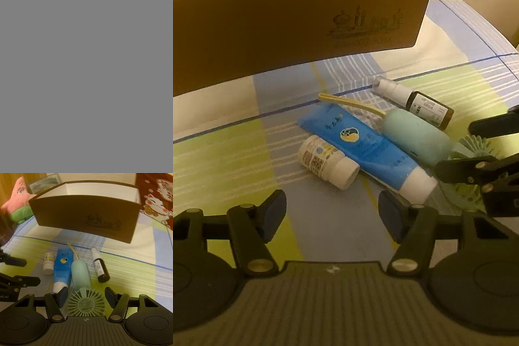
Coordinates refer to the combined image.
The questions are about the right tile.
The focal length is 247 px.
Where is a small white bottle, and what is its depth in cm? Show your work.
Position in the image: (327, 162)
Edge pixels: (317, 176), (337, 148)
Apparent size = √((337 − 317)² + (176 − 148)²) = 34 px
True size ≈ 2.7 cm
Distance from the camera = focal length × true size / apparent size = 247 × 2.7 / 34 = 19.6 cm
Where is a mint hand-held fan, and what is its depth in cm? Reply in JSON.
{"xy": [418, 133], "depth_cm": 20.7}
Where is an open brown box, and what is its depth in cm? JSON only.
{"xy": [273, 31], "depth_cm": 23.0}
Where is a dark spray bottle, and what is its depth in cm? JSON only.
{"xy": [418, 102], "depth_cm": 23.5}
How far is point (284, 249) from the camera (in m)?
0.17
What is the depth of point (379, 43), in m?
0.29
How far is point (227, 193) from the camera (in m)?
0.20
